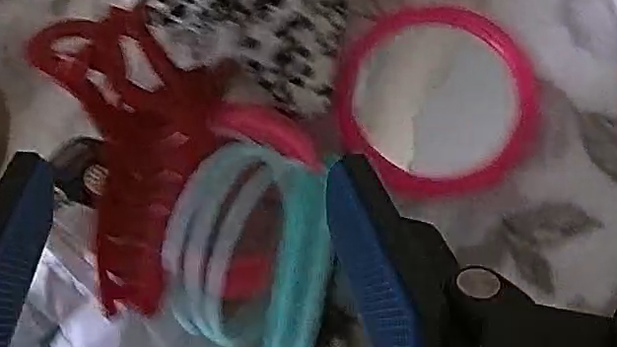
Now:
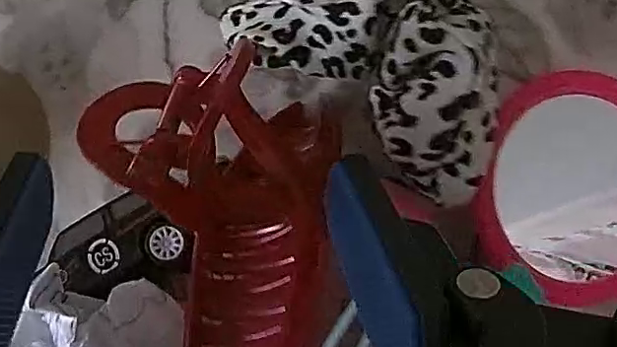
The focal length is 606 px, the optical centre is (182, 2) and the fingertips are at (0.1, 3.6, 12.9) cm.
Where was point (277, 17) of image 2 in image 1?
out of view
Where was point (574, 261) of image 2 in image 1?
[434, 163]
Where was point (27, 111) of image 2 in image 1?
out of view
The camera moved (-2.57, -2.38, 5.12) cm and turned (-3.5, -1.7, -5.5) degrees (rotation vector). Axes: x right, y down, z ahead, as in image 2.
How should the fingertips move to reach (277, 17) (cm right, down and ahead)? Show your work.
Same point in image 1: out of view, so can't triangulate
Depth ≈ 16.4 cm
Right of the camera = (x − centre x) × depth ÷ focal length = (277 − 182) × 16.4 ÷ 606 = 2.6 cm
Down from the camera = (y − centre y) × depth ÷ focal length = (17 − 2) × 16.4 ÷ 606 = 0.4 cm
From the fingertips = (right, down, depth) − fingertips = (2.6, 0.4, 16.4) − (0.1, 3.6, 12.9) = (2.5, -3.2, 3.5) cm
If I closed now, would that point be between the fingertips? no
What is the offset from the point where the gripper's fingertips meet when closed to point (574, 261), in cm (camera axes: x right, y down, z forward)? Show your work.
Same point in image 1: (434, 163)
Lens distortion: too large to triangulate
Depth ≈ 13.7 cm
Right of the camera ≈ 11.4 cm
Down from the camera ≈ 7.5 cm
From the fingertips = (right, down, depth) − fingertips = (11.4, 7.5, 13.7) − (0.1, 3.6, 12.9) = (11.3, 3.9, 0.8) cm
If I closed now, would that point be between the fingertips? no
